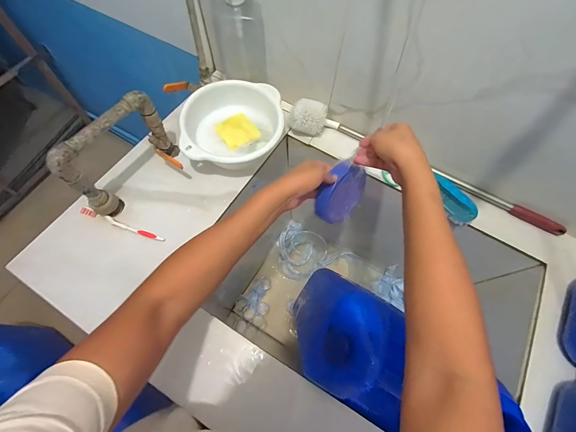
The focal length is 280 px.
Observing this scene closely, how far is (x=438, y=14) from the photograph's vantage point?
15.55 inches

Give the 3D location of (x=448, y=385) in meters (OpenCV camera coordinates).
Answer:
(0.130, 0.138, 0.225)

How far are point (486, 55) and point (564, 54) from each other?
0.084 meters

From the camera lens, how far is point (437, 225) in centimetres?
29.0

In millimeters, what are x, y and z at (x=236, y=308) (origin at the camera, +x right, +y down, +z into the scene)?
(-162, 290, 863)

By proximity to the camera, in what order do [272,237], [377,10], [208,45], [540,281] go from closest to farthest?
1. [377,10]
2. [540,281]
3. [208,45]
4. [272,237]

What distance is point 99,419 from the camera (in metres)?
0.205

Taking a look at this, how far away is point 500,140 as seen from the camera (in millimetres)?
476

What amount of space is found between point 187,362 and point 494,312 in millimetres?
604

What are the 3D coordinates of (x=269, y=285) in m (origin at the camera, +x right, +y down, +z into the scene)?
(-0.061, 0.225, 0.895)

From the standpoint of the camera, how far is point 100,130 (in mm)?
438

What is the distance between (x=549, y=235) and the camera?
0.546 meters

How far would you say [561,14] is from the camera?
0.328 m

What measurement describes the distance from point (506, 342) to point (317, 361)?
0.370m

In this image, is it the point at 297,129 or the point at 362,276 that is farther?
the point at 362,276

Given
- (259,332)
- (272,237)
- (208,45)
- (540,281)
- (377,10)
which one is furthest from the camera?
(272,237)

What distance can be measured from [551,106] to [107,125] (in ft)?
2.208

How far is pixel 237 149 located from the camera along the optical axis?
0.582 meters

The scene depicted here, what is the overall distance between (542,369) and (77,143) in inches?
32.32

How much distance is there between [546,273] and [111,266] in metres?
0.847

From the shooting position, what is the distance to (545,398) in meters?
0.435

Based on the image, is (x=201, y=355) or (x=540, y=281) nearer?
(x=201, y=355)

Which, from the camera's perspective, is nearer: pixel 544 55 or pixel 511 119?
pixel 544 55
